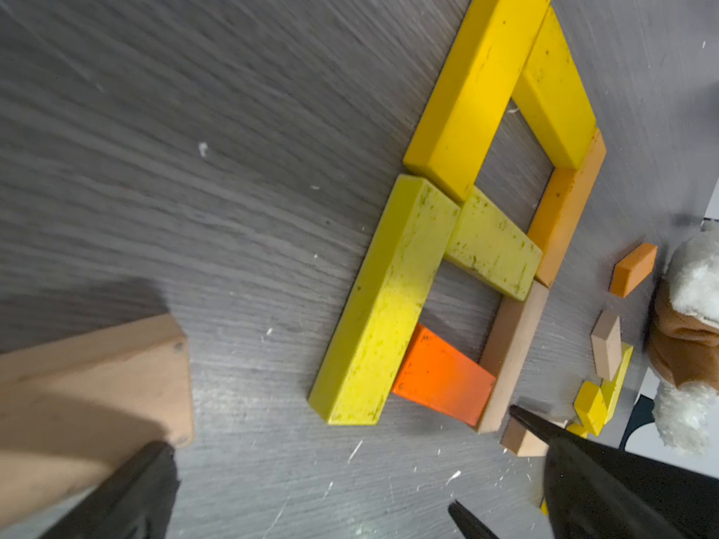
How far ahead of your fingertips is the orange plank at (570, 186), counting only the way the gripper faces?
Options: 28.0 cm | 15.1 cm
15.1 cm
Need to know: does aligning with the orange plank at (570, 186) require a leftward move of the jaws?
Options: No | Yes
No
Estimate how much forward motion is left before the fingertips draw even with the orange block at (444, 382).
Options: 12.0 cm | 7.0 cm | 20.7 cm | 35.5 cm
7.0 cm
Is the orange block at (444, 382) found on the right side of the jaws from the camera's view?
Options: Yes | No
Yes
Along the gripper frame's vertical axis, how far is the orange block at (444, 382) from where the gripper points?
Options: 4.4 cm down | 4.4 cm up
4.4 cm down
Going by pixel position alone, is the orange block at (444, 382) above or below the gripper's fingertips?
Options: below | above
above
